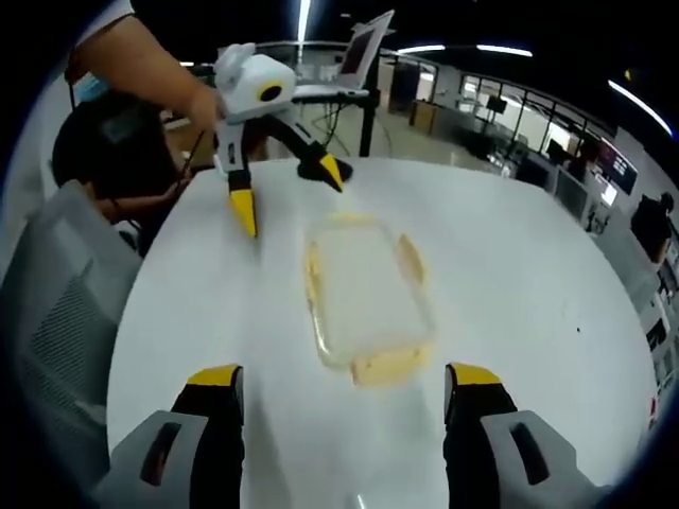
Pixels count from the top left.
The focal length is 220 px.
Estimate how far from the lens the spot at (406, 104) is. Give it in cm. 425.9cm
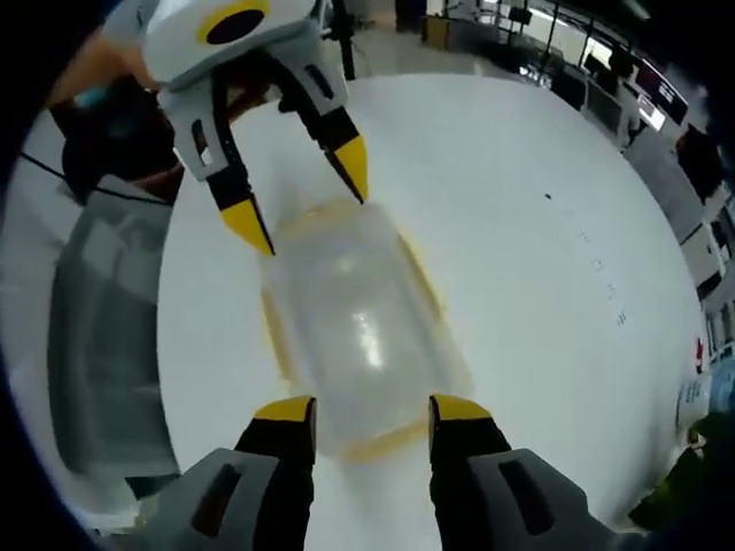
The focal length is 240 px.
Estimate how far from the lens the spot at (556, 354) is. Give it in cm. 19.3cm
